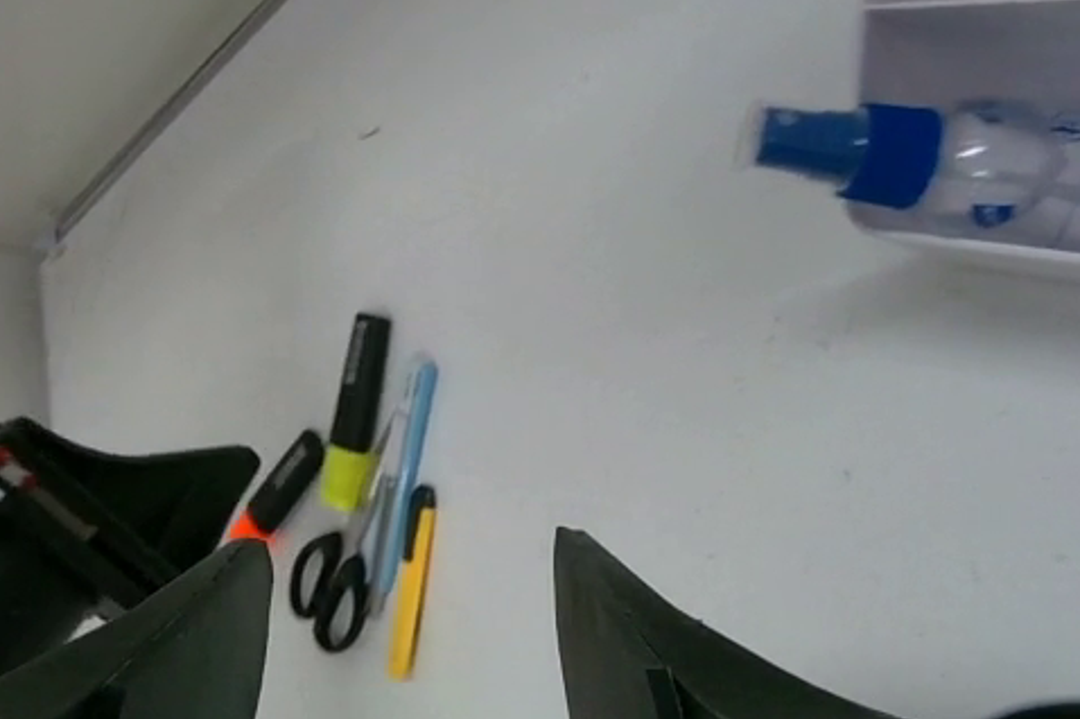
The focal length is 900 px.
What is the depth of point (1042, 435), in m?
0.254
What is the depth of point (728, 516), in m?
0.328
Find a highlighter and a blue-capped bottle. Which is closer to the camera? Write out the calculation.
Highlighter: pixel (360, 394), depth ≈ 46.7 cm
Blue-capped bottle: pixel (983, 170), depth ≈ 19.6 cm
Compare the depths: 19.6 < 46.7
Closer: blue-capped bottle
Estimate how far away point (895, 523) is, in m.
0.285
